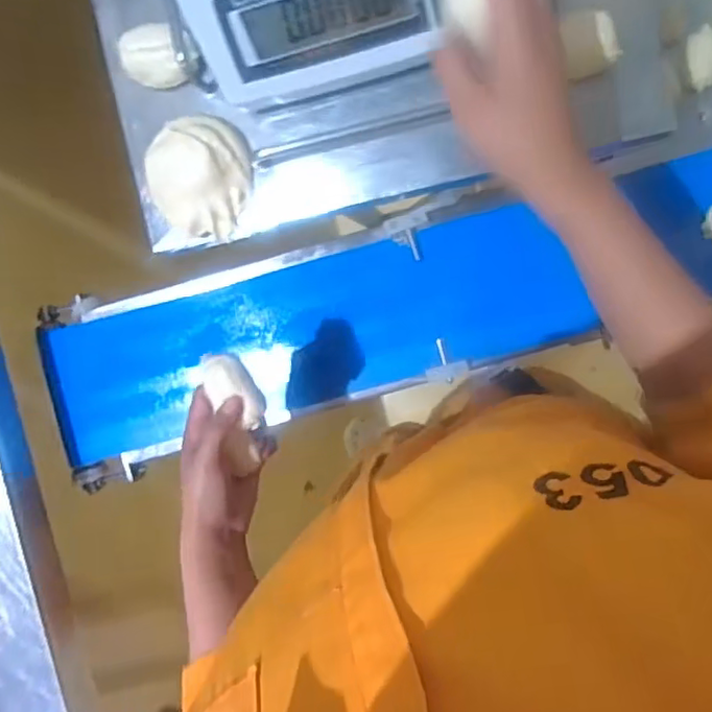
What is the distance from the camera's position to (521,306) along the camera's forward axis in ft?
2.084

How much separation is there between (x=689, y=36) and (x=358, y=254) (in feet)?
1.398

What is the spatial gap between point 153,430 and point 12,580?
0.191m

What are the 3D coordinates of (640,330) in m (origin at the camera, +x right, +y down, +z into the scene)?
(0.175, -0.016, 0.356)

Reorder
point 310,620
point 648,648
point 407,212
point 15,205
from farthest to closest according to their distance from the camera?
point 15,205 > point 407,212 > point 310,620 > point 648,648

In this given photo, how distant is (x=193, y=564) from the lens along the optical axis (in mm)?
514

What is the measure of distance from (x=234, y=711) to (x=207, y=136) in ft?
1.272

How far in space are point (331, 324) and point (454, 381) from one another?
14.8 cm

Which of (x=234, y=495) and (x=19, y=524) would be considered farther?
(x=19, y=524)

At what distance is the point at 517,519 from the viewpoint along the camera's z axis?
0.235 meters

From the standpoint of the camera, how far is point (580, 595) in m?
0.203

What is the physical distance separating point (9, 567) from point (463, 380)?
1.606 feet

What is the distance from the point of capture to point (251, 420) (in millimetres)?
527

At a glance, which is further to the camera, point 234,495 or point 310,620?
point 234,495

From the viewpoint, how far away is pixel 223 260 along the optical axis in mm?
701

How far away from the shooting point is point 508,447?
275 mm

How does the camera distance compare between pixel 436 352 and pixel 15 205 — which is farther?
pixel 15 205

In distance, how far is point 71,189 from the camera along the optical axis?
1.588 m

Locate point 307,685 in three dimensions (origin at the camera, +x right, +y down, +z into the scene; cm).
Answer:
(-1.6, 12.2, 24.0)

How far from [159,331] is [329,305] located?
195mm

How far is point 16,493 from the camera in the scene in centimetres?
67.3

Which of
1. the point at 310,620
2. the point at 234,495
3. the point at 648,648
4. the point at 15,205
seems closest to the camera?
the point at 648,648

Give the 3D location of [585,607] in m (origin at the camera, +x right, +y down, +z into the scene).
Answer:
(0.077, 0.083, 0.200)
